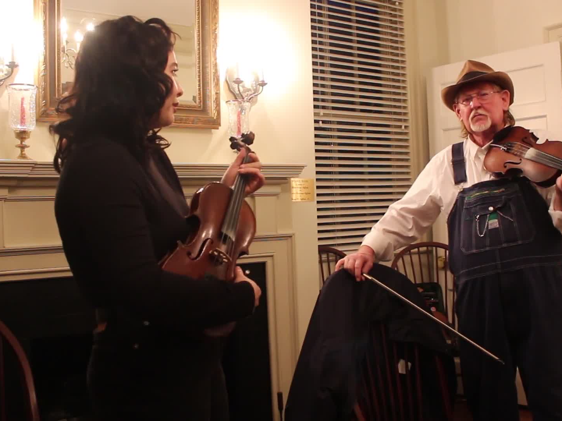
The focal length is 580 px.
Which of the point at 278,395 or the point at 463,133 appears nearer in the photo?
the point at 463,133

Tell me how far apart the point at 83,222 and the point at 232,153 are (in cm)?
183

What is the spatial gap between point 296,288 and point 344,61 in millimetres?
1614

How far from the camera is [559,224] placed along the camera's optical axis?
1724 millimetres

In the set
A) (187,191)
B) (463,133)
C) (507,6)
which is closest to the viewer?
(463,133)

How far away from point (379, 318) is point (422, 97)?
2.50m

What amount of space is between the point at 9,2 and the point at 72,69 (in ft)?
1.09

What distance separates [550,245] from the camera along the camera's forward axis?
1737mm

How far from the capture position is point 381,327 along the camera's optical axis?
1.68 meters

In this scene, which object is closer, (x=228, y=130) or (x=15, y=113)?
(x=15, y=113)

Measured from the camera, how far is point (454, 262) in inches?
75.4

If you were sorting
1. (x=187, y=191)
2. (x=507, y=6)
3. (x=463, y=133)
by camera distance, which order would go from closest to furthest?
(x=463, y=133), (x=187, y=191), (x=507, y=6)

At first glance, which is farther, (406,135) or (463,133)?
(406,135)

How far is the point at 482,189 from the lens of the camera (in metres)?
1.85

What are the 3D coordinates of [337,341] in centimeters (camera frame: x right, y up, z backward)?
(15, -36, -157)

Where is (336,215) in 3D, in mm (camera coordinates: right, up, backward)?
(338, -32, -3542)

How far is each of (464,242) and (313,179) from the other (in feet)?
3.92

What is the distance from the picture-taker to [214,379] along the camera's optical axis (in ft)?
3.97

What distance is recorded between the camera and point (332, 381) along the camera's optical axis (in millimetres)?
1521

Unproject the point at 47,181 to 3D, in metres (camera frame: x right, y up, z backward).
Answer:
(-0.91, 0.11, -2.34)

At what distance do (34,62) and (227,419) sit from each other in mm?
1768

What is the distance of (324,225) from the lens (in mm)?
3471

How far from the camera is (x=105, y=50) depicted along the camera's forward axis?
1.10 meters
